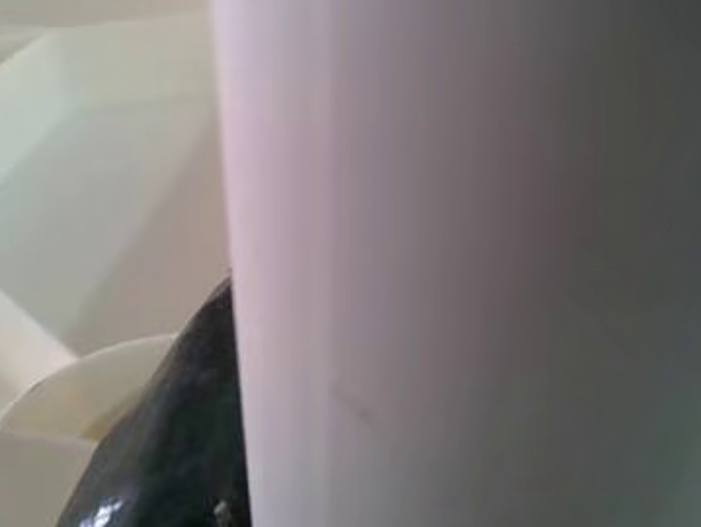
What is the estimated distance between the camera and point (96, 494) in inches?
2.47

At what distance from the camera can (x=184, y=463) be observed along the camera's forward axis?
6.2 centimetres

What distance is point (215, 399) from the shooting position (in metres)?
0.07

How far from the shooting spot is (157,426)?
0.07 m

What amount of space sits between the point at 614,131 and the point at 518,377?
0.056 feet

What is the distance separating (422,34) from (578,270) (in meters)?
0.02

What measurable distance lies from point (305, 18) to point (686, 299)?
0.03 metres

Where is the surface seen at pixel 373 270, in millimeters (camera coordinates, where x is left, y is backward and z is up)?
(-2, -50, 0)

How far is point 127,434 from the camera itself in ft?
0.22

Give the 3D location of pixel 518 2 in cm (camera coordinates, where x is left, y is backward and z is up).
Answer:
(-0.9, -3.9, 1.3)

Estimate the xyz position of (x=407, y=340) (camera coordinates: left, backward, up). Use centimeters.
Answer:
(-0.4, -5.1, -0.5)

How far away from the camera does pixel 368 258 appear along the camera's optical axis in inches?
1.95

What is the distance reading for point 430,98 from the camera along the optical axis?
0.140ft

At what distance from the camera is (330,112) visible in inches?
1.84

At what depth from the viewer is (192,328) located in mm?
74
